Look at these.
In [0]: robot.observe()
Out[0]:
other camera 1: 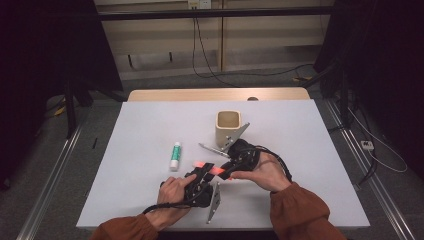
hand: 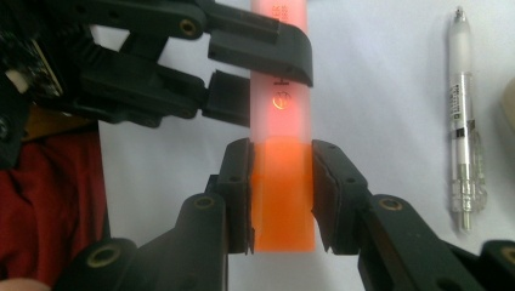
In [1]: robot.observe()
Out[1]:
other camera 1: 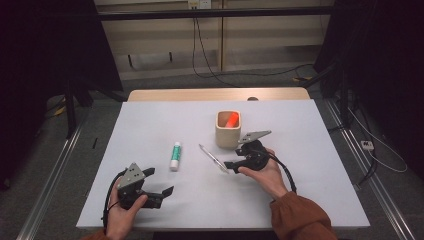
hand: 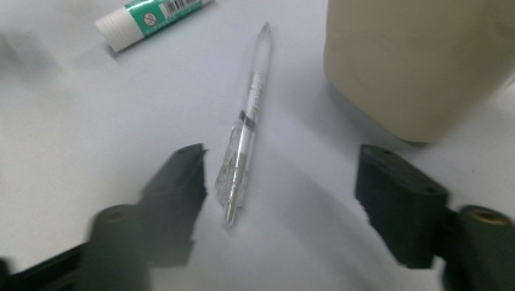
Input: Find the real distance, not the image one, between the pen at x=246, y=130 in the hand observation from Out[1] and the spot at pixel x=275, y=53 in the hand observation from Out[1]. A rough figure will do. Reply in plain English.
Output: The real-world distance between the pen at x=246, y=130 in the hand observation from Out[1] and the spot at pixel x=275, y=53 in the hand observation from Out[1] is approximately 7 cm.
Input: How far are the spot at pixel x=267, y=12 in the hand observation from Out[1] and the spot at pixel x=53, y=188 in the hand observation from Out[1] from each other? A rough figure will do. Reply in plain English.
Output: Taking depth into account, the spot at pixel x=267, y=12 in the hand observation from Out[1] and the spot at pixel x=53, y=188 in the hand observation from Out[1] are 19 cm apart.
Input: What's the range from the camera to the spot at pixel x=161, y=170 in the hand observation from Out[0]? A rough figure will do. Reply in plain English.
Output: The spot at pixel x=161, y=170 in the hand observation from Out[0] appears at a camera distance of 19 cm.
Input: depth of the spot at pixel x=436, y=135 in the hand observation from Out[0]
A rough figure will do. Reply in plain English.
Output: The spot at pixel x=436, y=135 in the hand observation from Out[0] lies at roughly 16 cm from the camera.
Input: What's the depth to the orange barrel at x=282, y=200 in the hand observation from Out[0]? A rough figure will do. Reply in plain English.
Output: Along the camera's viewing axis, the orange barrel at x=282, y=200 in the hand observation from Out[0] is 8 cm out.
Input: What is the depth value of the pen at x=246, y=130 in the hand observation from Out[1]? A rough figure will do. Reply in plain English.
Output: The pen at x=246, y=130 in the hand observation from Out[1] appears at a camera distance of 16 cm.
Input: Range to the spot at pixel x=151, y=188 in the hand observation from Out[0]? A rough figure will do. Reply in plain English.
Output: The spot at pixel x=151, y=188 in the hand observation from Out[0] sits 19 cm from the camera.
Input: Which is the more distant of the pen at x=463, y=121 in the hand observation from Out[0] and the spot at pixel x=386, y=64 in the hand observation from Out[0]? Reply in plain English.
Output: Comparing the pen at x=463, y=121 in the hand observation from Out[0] with the spot at pixel x=386, y=64 in the hand observation from Out[0], the object at greater depth is the spot at pixel x=386, y=64 in the hand observation from Out[0].
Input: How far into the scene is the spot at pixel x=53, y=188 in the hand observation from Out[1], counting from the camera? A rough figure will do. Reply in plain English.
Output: The camera sees the spot at pixel x=53, y=188 in the hand observation from Out[1] at a depth of 16 cm.
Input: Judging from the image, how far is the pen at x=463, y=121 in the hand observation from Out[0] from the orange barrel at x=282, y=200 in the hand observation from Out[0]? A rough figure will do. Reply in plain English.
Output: The pen at x=463, y=121 in the hand observation from Out[0] and the orange barrel at x=282, y=200 in the hand observation from Out[0] sit about 14 cm from each other.
